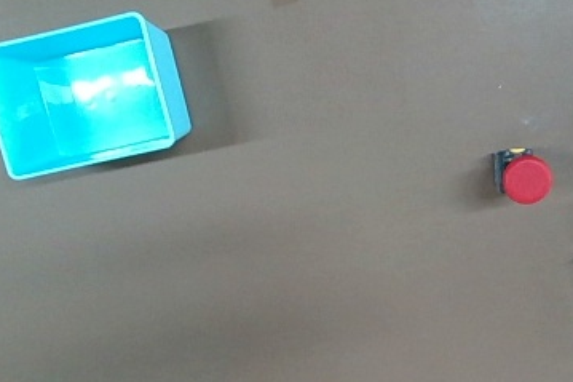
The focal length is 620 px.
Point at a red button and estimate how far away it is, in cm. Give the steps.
Pixel: (527, 176)
Edge pixels: (503, 179), (553, 179)
Size in the image = 553 − 503 = 50 px
Real size ≈ 3.9 cm
Distance = focal length × real size / size in the image = 620 × 3.9 / 50 = 48.4 cm
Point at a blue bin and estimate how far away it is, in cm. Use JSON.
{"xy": [86, 93], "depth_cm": 56.4}
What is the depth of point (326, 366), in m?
0.604
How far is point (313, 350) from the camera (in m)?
0.601
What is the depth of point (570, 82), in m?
0.550
